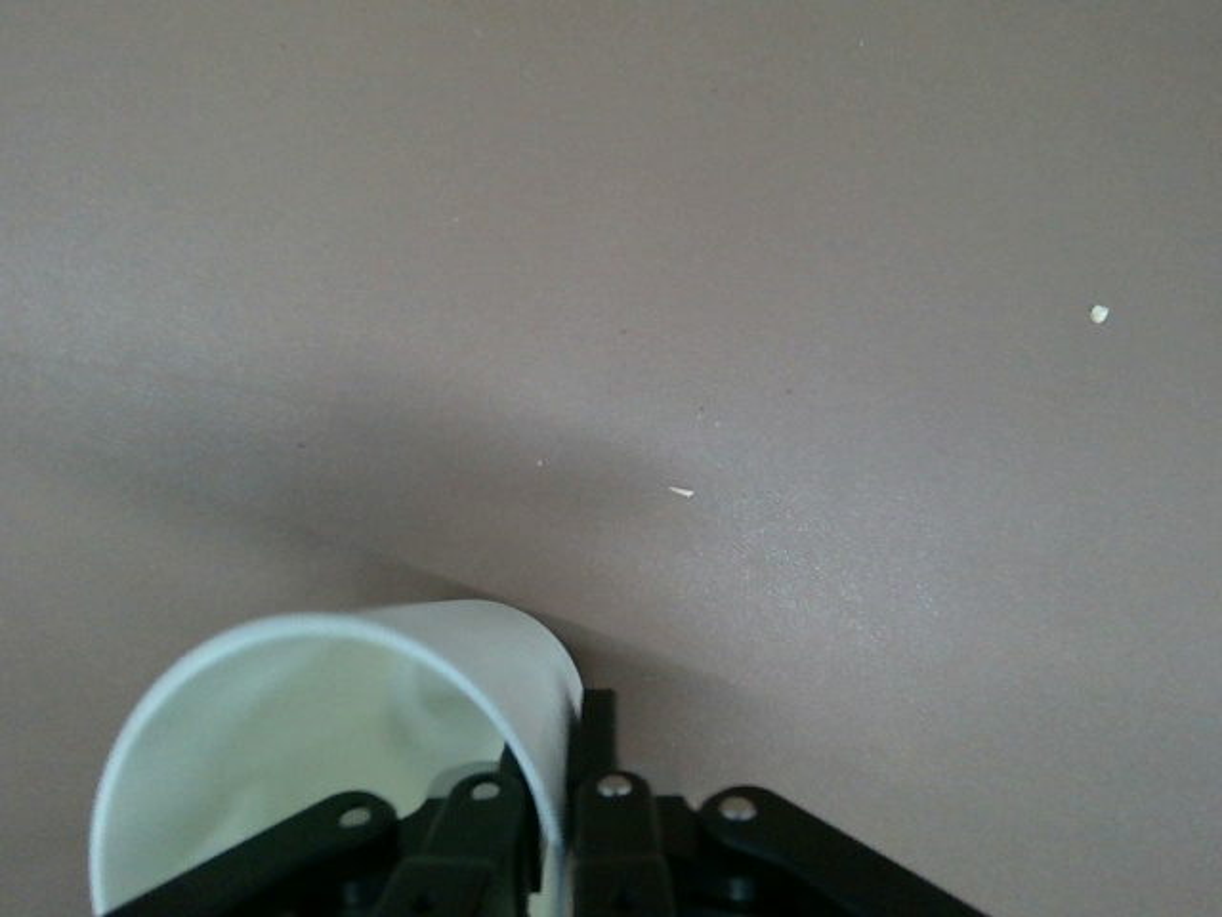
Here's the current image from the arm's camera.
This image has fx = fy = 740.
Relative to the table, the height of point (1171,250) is 0 millimeters.
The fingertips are 30 millimeters off the table.
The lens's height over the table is 198 millimeters.
